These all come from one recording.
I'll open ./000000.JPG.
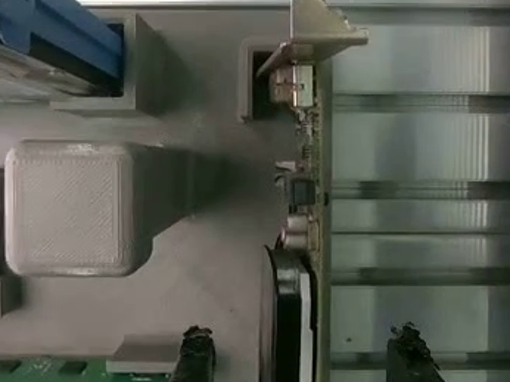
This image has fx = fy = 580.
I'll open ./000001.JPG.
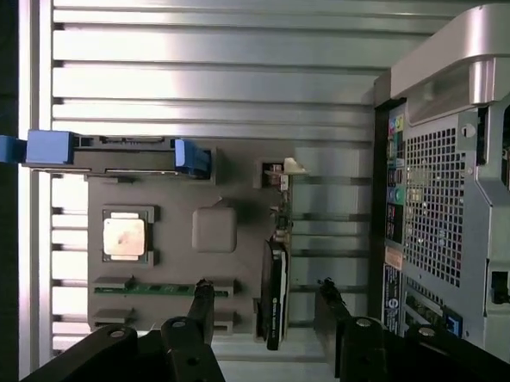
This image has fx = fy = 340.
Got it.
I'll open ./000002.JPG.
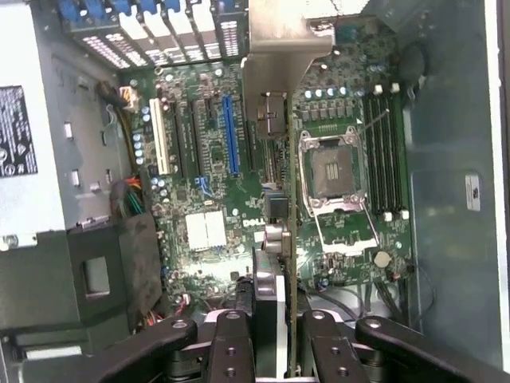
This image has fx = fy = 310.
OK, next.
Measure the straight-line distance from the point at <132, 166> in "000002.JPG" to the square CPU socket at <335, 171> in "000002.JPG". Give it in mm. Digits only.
241

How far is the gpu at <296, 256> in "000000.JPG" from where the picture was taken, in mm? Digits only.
195

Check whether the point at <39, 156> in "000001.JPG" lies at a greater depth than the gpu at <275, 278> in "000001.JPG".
no

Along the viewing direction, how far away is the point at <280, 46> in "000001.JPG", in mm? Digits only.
364

